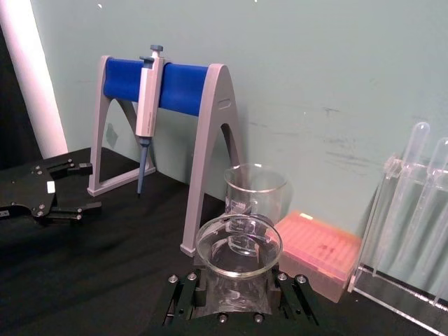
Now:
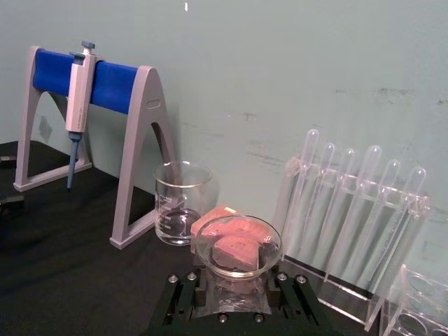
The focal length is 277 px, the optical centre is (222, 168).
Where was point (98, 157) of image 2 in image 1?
[161, 162]
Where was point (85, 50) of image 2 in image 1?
[153, 53]
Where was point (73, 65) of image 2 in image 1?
[143, 69]
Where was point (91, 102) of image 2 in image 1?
[159, 106]
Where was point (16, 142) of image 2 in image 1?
[88, 149]
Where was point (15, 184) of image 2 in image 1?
[88, 189]
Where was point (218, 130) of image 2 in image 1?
[292, 129]
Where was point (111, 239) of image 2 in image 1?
[182, 245]
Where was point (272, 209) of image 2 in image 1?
[358, 217]
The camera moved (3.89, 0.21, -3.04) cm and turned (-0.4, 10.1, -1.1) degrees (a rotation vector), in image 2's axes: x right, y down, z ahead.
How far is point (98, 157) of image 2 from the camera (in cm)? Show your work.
Match in image 1: (161, 162)
Lens distortion: small
With the camera's turn undone = (161, 162) rotated by (0.4, -10.1, 1.1) degrees = (107, 158)
Shift in x = 107 - 98 = 9 px, too small to triangulate
Estimated depth ~ 66.3 cm
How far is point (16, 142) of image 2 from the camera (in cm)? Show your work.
Match in image 1: (88, 149)
Lens distortion: small
With the camera's turn undone = (88, 149) rotated by (0.4, -10.1, 1.1) degrees = (22, 141)
Shift in x = 22 - 16 = 6 px, too small to triangulate
Estimated depth ~ 76.7 cm
